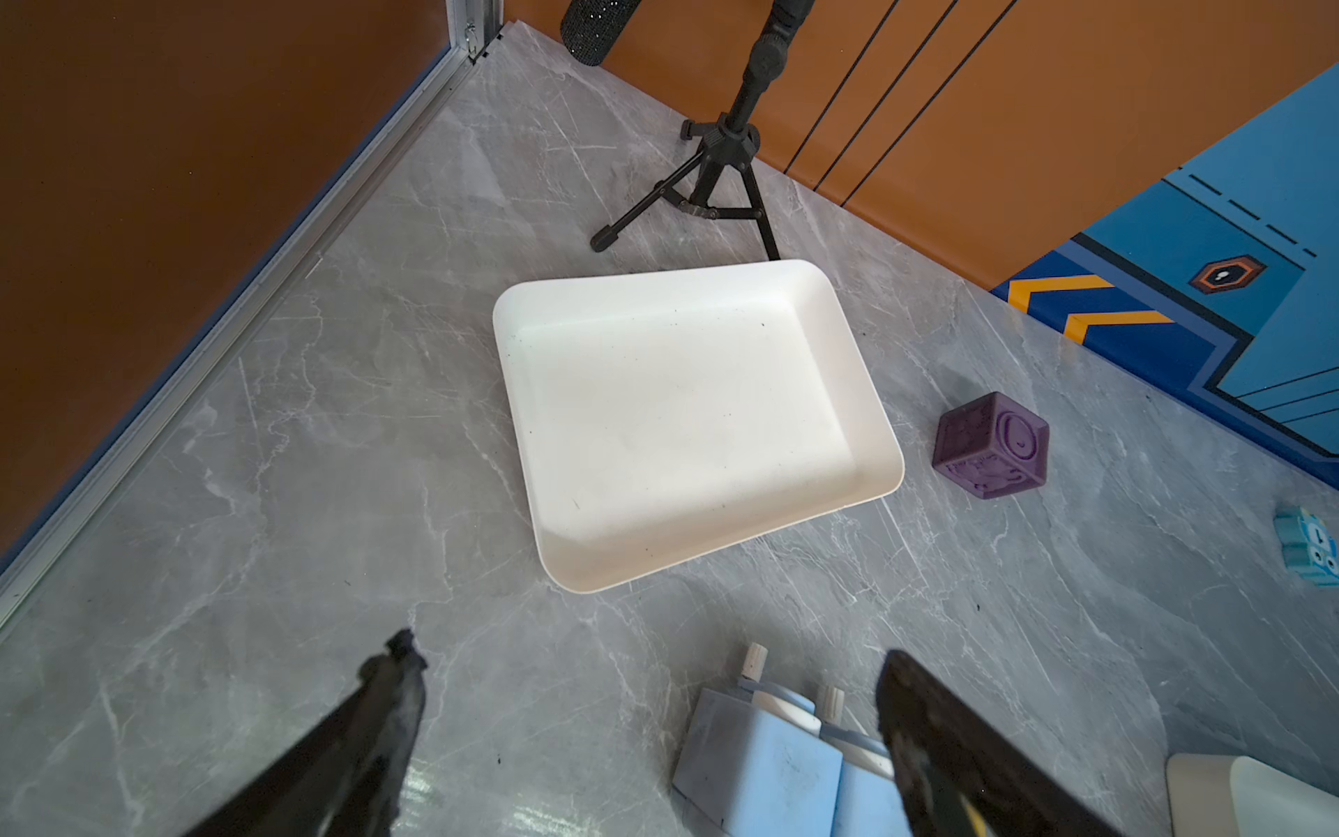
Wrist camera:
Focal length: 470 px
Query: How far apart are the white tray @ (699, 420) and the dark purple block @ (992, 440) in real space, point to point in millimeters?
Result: As the crow flies, the white tray @ (699, 420) to the dark purple block @ (992, 440) is 232 millimeters.
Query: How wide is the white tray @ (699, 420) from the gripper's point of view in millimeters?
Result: The span of the white tray @ (699, 420) from edge to edge is 194 millimeters.
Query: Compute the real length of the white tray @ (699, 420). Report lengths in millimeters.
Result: The length of the white tray @ (699, 420) is about 274 millimeters.
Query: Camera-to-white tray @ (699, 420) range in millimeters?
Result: In camera coordinates, the white tray @ (699, 420) has a depth of 357 millimeters.
